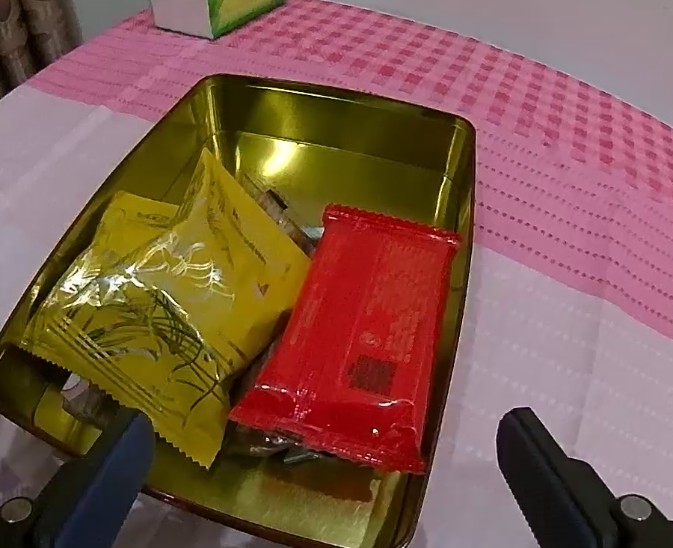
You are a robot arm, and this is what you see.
Operator: Does the gold tin at <468, 241> appear deeper in the image than the red snack packet at <373, 331>?
Robot: yep
Operator: Measure how far the red snack packet at <373, 331> and the gold tin at <468, 241> are from each other.
Robot: approx. 0.067 metres
Operator: Is pixel <386, 299> at less than 0.3 metres from the camera?
Robot: yep
Operator: How far apart are pixel <304, 358> and pixel <212, 135> in real space, point to point?
Robot: approx. 0.206 metres
Operator: What's the depth to pixel <304, 358>?
Robot: approx. 0.150 metres
Operator: How far do you reckon pixel <322, 522> is from pixel <603, 231>?
Robot: approx. 0.254 metres
Operator: Estimate the real-world distance between pixel <538, 284> and pixel <612, 385>.
Robot: approx. 0.073 metres
Operator: Give me the range from the camera to pixel <212, 135>.
Robot: approx. 0.298 metres
